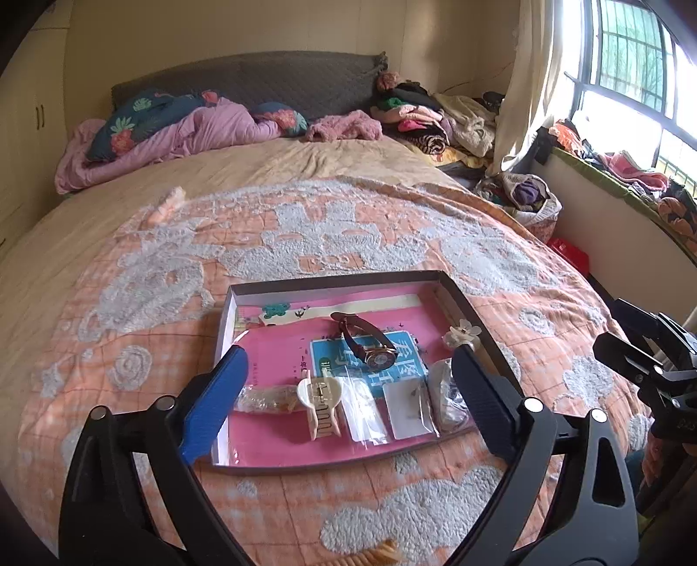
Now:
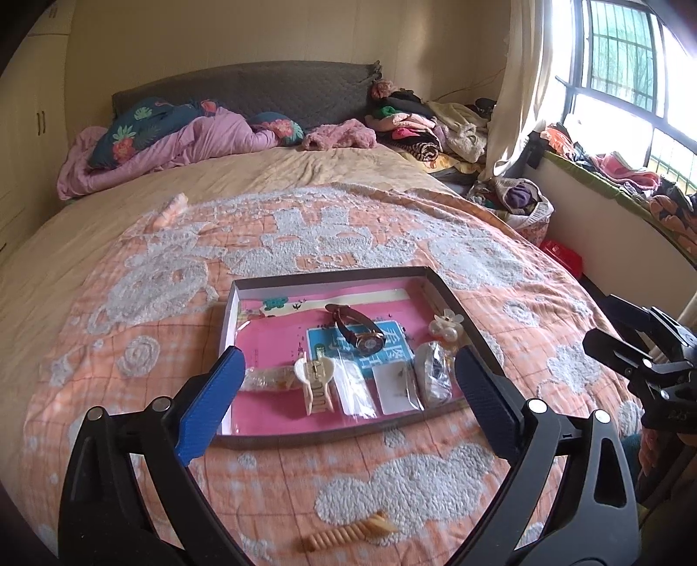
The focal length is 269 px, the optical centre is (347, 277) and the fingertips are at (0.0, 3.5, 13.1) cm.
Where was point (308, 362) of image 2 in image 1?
[313, 383]
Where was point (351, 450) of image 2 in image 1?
[359, 477]
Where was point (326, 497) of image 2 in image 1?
[332, 527]
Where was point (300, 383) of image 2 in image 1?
[304, 406]
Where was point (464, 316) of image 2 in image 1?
[481, 327]
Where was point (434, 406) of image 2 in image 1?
[449, 430]
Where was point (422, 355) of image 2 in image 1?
[438, 374]
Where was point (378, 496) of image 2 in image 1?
[387, 524]
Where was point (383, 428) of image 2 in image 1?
[394, 454]
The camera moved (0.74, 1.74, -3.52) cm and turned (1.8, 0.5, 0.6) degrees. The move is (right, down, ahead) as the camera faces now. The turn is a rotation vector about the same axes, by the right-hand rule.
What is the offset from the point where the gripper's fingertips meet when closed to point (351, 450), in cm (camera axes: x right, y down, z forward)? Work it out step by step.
Same point in image 1: (359, 477)
Lens distortion: too large to triangulate
Depth ~ 22.1 cm
Right of the camera ~ 0.3 cm
Down from the camera ~ 16.7 cm
Offset = (right, down, depth) - fingertips = (0.3, 16.7, 22.1) - (0.0, 3.5, 13.1) = (0.3, 13.2, 9.0) cm
Between the fingers? no
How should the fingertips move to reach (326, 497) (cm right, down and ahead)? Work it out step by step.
Same point in image 1: (332, 527)
Lens distortion: too large to triangulate
Depth ~ 18.1 cm
Right of the camera ~ -1.9 cm
Down from the camera ~ 19.8 cm
Offset = (right, down, depth) - fingertips = (-1.9, 19.8, 18.1) - (0.0, 3.5, 13.1) = (-1.9, 16.3, 5.0) cm
Between the fingers? no
